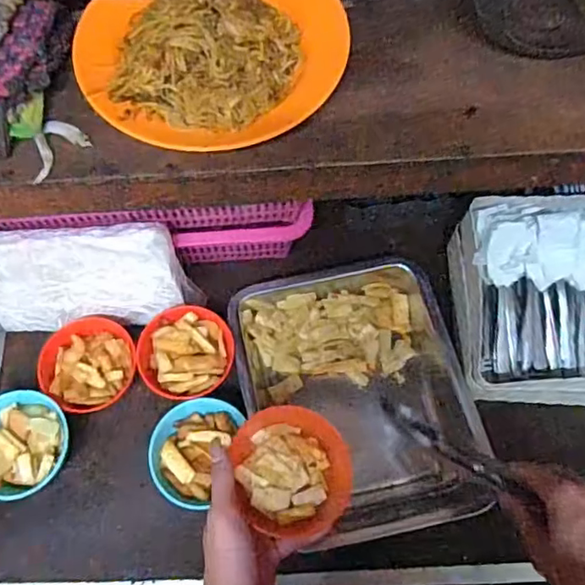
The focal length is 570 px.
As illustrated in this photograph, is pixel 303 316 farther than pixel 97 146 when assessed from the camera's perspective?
Yes

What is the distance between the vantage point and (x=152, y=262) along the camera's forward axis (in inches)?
23.99

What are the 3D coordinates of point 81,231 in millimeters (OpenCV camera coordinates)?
(-221, -64, 582)

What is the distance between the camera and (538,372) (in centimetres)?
64.6

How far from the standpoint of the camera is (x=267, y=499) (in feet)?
1.766

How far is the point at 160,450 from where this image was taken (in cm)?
60.6

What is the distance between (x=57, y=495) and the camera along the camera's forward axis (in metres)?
0.619

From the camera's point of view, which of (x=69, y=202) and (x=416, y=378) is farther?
(x=416, y=378)

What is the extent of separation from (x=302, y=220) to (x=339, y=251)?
129 millimetres

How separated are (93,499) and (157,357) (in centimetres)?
17.1

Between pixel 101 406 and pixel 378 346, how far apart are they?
0.331 m

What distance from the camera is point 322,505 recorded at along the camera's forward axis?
0.550 m

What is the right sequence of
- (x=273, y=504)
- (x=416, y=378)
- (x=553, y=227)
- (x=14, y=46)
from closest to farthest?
(x=14, y=46) → (x=273, y=504) → (x=553, y=227) → (x=416, y=378)

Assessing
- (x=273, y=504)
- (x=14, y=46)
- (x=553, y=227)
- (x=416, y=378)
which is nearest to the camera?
(x=14, y=46)

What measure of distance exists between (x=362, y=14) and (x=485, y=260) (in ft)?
0.956

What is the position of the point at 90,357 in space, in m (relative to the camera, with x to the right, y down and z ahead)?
(-0.236, 0.076, 0.649)

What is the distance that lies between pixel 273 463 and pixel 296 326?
0.622 ft

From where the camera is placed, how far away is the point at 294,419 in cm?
57.0

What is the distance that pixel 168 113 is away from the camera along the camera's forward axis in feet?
1.378

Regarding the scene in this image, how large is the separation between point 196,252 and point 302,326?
15.8 cm

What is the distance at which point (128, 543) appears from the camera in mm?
607

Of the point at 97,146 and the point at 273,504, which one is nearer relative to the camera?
the point at 97,146

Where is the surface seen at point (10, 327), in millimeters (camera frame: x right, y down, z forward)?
(-343, 42, 673)
